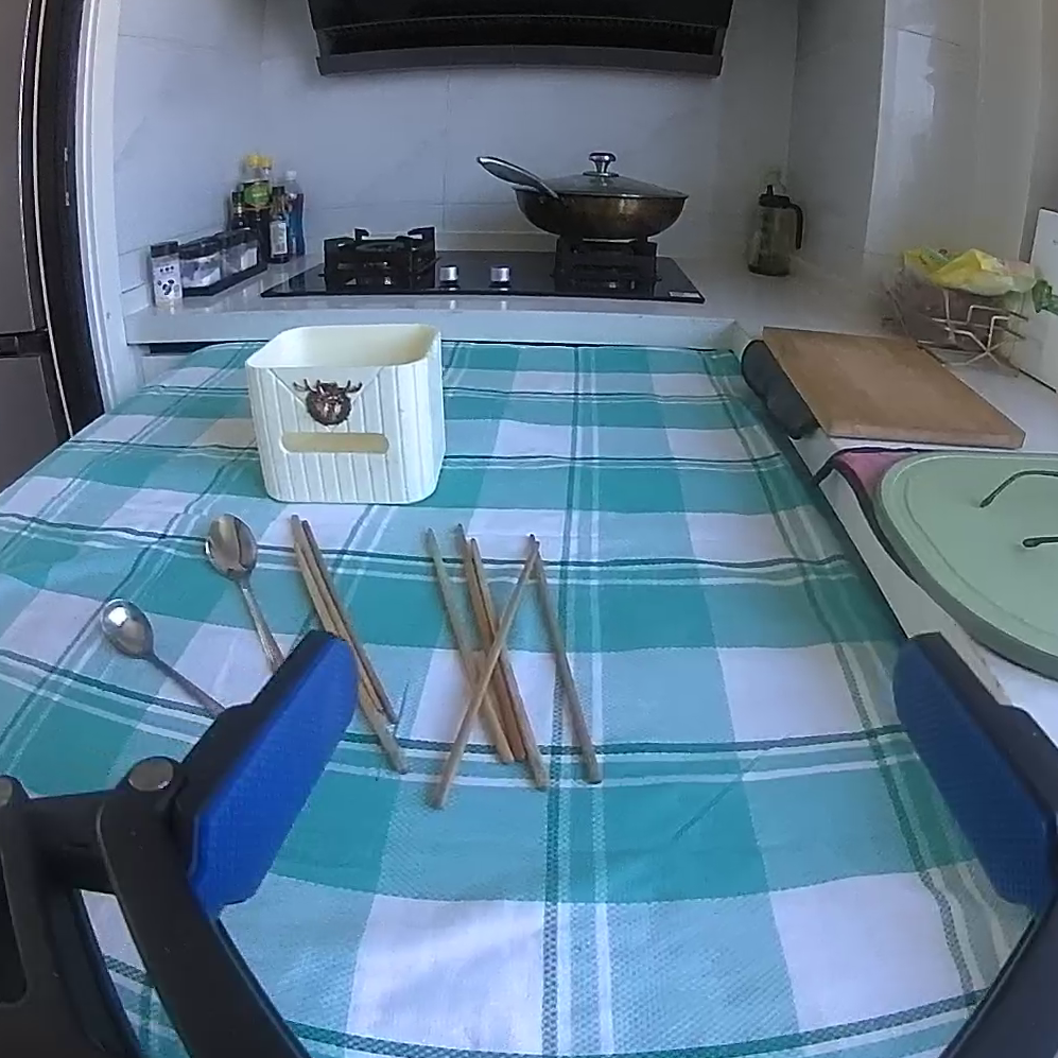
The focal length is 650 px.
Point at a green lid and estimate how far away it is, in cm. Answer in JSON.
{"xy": [1037, 624], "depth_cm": 30.4}
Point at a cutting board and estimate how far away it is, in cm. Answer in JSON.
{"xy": [860, 384], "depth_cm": 64.9}
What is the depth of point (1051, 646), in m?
0.287
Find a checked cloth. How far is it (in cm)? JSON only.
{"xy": [766, 897], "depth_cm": 23.7}
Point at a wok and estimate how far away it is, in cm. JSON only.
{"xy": [601, 203], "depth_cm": 103.6}
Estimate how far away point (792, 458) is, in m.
0.646
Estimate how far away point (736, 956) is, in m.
0.209
